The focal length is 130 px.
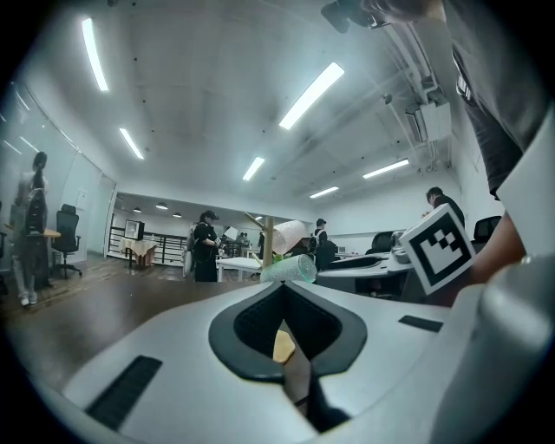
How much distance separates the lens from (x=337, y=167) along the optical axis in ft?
12.401

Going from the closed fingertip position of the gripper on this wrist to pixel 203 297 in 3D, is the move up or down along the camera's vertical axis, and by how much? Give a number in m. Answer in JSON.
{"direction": "down", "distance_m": 0.312}

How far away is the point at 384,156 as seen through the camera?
9.353 ft

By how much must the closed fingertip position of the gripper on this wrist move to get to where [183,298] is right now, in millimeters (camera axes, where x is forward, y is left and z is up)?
(334, 424, -296)

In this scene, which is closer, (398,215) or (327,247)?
(327,247)

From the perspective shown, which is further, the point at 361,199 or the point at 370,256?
the point at 361,199

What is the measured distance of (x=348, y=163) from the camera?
350.1 centimetres

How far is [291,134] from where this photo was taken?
9.298 feet

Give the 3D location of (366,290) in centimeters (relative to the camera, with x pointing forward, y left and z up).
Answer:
(12.3, -10.1, -8.2)

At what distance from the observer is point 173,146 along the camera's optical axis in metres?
3.009

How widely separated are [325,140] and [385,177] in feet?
8.907

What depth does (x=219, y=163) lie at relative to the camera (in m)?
4.035

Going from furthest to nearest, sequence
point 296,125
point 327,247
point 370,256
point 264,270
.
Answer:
point 296,125 → point 327,247 → point 264,270 → point 370,256

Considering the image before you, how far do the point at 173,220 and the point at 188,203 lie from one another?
183.1 cm

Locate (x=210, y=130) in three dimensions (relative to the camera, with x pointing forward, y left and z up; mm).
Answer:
(2700, 1716, 2217)

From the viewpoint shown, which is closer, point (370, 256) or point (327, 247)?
point (370, 256)

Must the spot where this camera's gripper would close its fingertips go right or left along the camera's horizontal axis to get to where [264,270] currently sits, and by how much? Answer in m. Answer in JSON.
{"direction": "left", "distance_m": 0.040}

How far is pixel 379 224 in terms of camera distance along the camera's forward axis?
12.672 feet

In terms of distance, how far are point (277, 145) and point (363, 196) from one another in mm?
3689

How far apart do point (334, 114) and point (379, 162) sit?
84.61 inches

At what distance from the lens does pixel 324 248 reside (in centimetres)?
212.6

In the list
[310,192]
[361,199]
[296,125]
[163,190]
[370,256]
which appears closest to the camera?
[370,256]

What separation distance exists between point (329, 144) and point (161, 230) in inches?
266.44

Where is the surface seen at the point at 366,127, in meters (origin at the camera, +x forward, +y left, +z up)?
(2.202, -1.913, 1.989)

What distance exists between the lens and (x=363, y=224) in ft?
14.257

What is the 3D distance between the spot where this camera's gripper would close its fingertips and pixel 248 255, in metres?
4.533

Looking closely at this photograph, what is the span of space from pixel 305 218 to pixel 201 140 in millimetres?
5107
